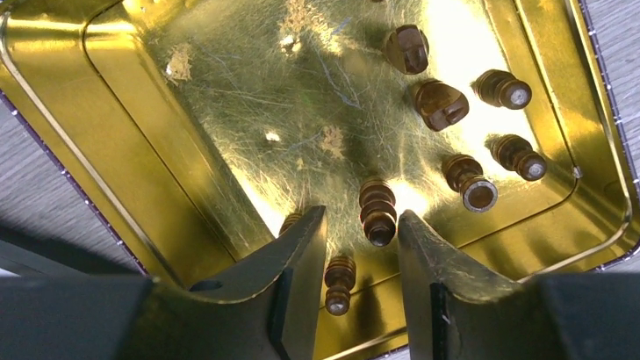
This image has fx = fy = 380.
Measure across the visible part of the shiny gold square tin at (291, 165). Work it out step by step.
Actual size: about 19.0 cm
Opposite edges: (63, 165), (629, 165)
Size in pixels = 629 - 63 = 566 px
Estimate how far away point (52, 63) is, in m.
0.137
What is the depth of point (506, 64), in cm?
16.2
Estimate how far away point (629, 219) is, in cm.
13.8
